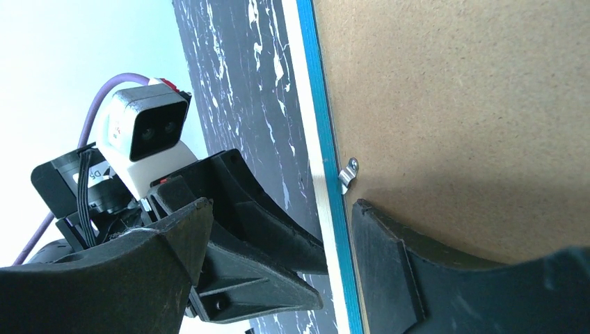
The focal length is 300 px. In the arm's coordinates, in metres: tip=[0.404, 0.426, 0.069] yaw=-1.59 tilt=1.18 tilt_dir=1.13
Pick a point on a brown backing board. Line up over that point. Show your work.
Brown backing board: at (458, 79)
Where the gripper would land: (326, 193)
Error right in the image ≈ 0.054 m
Error up in the image ≈ 0.067 m
Image right, in the arm's axes = (cos(yaw), sin(yaw)) = (cos(-1.59), sin(-1.59)) = (-0.019, -1.000)
Image up, in the arm's axes = (-sin(yaw), cos(yaw)) = (1.000, -0.019)
Move = error right * image right + error up * image up = 0.054 * (-0.019, -1.000) + 0.067 * (1.000, -0.019) = (0.066, -0.055) m
Target = tip + move = (0.404, 0.426) + (0.066, -0.055) = (0.470, 0.371) m
Length of the move = sqrt(0.066^2 + (-0.055)^2) = 0.086 m
Already lined up (within 0.02 m)? 0.086 >= 0.02, so no
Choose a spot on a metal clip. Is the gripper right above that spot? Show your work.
Metal clip: at (347, 175)
Where the gripper would land: (326, 193)
Error right in the image ≈ 0.007 m
Error up in the image ≈ 0.012 m
Image right, in the arm's axes = (cos(yaw), sin(yaw)) = (cos(-1.59), sin(-1.59)) = (-0.019, -1.000)
Image up, in the arm's axes = (-sin(yaw), cos(yaw)) = (1.000, -0.019)
Move = error right * image right + error up * image up = 0.007 * (-0.019, -1.000) + 0.012 * (1.000, -0.019) = (0.012, -0.007) m
Target = tip + move = (0.404, 0.426) + (0.012, -0.007) = (0.416, 0.419) m
Length of the move = sqrt(0.012^2 + (-0.007)^2) = 0.014 m
Lined up (within 0.02 m)? 0.014 < 0.02, so yes
